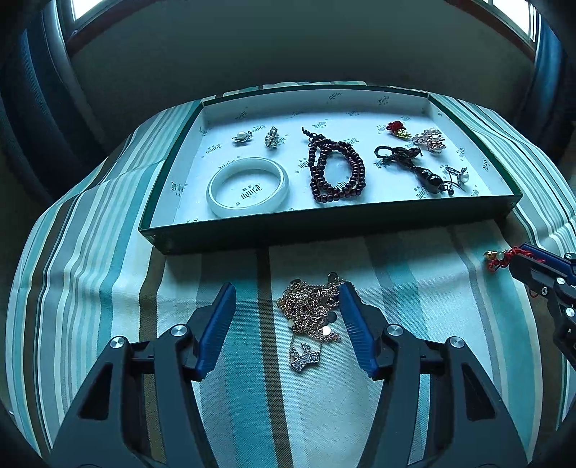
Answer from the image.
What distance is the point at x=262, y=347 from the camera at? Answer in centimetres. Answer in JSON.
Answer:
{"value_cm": 11.5}
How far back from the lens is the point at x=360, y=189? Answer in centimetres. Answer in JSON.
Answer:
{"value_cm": 16.3}
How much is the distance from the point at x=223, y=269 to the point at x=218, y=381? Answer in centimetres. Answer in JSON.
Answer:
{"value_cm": 7.5}
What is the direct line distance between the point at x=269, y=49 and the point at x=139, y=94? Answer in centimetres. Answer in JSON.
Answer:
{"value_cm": 43.4}
